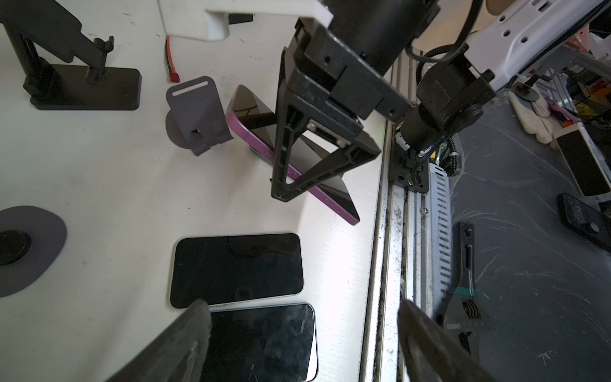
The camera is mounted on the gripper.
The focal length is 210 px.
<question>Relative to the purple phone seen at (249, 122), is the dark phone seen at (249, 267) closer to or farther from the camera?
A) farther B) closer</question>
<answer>A</answer>
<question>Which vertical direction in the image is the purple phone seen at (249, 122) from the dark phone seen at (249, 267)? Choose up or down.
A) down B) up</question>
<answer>B</answer>
